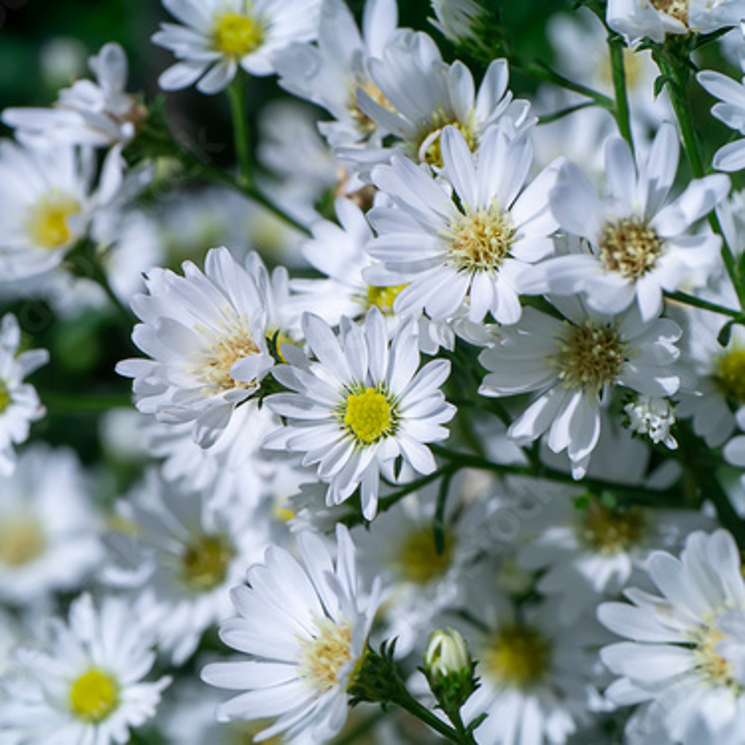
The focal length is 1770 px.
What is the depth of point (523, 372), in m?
0.224
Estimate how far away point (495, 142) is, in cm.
21.8
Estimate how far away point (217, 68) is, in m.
0.263
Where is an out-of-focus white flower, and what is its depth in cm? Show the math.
Position in the image: (630, 229)
Opposite edges: (525, 291), (724, 175)
Size in pixels = √((724 - 525)² + (291 - 175)²) = 230 px
True size ≈ 2.7 cm
Depth = focal length × true size / size in pixels = 1770 × 2.7 / 230 = 20.8 cm
